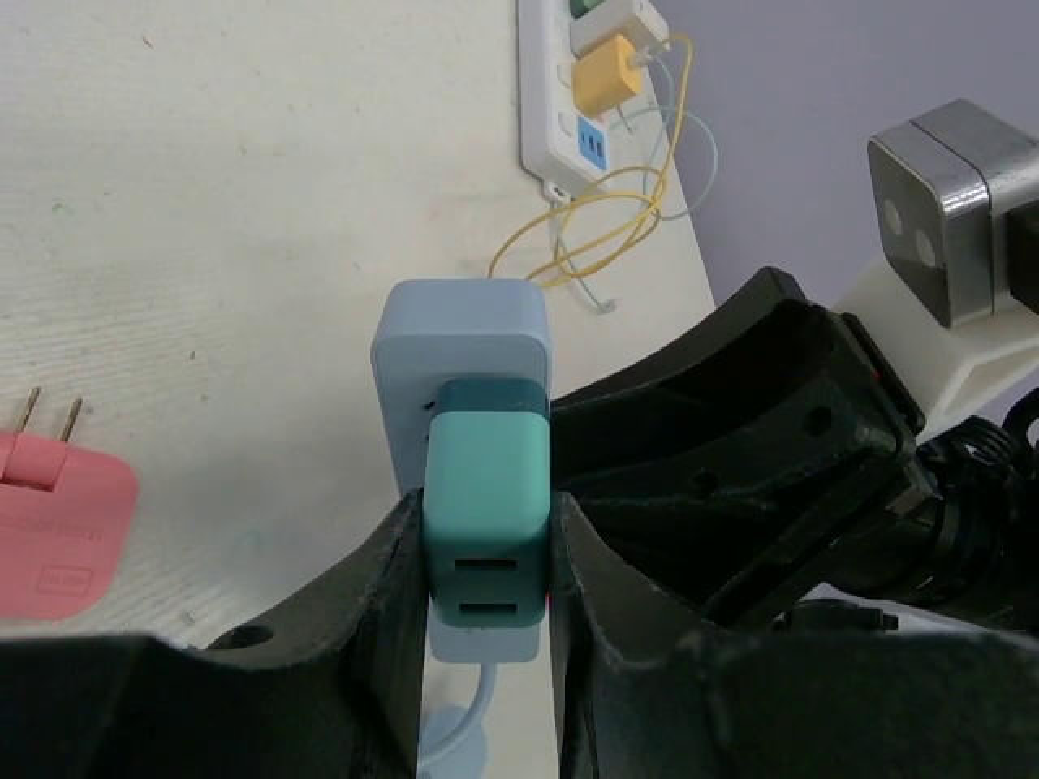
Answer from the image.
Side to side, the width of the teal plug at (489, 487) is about 2.4 cm.
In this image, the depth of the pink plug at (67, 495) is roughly 20.8 cm.
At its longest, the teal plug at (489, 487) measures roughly 5.4 cm.
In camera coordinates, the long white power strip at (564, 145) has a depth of 44.9 cm.
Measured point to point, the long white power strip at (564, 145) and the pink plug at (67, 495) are 36.7 cm apart.
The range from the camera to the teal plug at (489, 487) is 12.5 cm.
